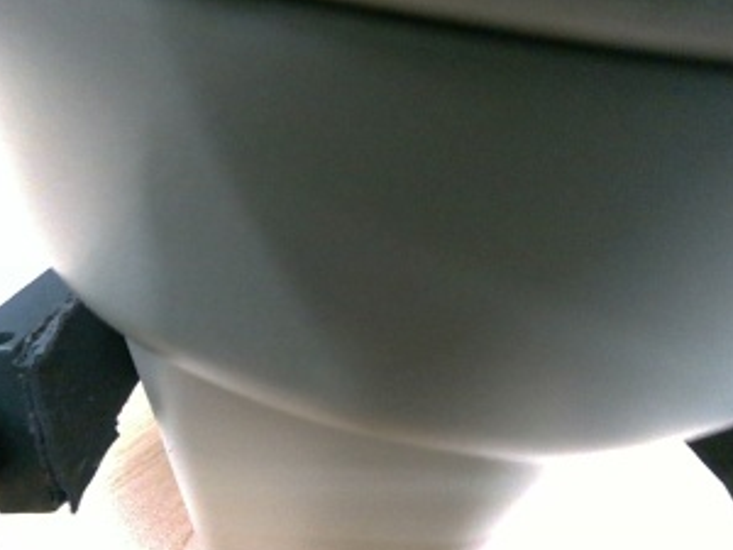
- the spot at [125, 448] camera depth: 0.141 meters
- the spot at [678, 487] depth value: 0.161 meters
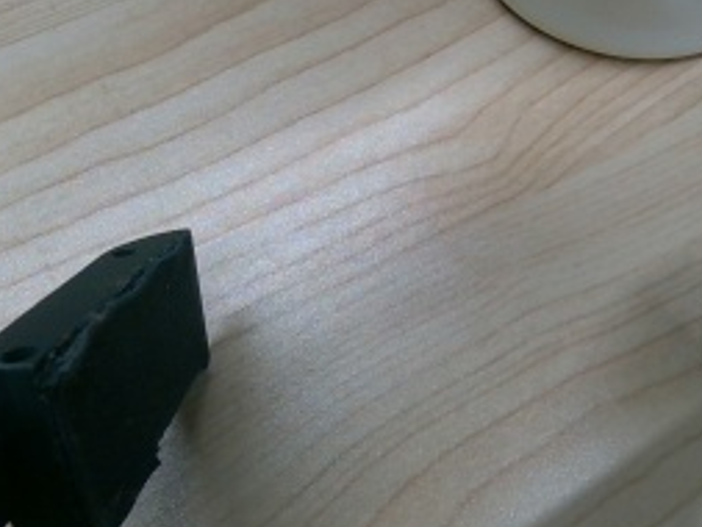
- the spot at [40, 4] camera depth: 0.137 meters
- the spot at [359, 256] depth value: 0.105 meters
